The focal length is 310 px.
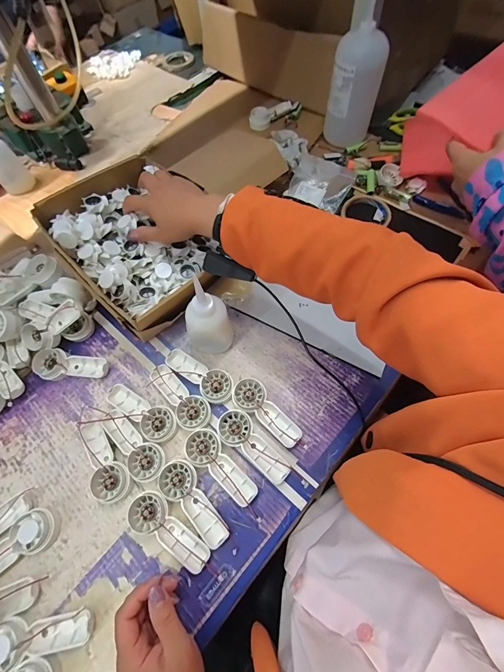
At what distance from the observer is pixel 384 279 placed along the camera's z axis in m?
0.27

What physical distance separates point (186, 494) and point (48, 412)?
0.24 m

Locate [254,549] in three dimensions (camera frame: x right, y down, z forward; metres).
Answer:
(0.003, 0.255, 0.367)

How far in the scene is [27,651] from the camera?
12.82 inches

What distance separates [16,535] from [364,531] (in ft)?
1.29

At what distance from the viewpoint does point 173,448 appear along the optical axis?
1.385ft

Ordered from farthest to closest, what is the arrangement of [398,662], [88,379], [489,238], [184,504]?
1. [88,379]
2. [184,504]
3. [489,238]
4. [398,662]

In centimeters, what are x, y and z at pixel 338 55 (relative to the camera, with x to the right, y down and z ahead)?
(15.6, -50.8, 55.8)

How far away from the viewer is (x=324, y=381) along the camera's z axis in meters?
0.45

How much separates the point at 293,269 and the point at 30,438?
435 millimetres

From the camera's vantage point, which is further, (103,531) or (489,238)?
(103,531)

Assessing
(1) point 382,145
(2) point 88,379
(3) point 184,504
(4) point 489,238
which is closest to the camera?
(4) point 489,238

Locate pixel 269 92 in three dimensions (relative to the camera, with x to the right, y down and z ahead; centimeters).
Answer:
(4.4, -59.3, 74.9)

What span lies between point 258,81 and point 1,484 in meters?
0.96

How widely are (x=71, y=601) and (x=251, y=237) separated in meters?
0.46

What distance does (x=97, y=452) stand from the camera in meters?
0.41

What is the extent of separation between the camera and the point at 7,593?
0.35m

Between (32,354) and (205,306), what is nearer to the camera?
(205,306)

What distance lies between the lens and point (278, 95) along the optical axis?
743 mm

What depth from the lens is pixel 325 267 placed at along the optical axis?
30.3 cm

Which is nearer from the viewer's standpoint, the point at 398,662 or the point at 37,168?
the point at 398,662

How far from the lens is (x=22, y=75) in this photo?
601 millimetres

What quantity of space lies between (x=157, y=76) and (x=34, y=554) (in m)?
1.12
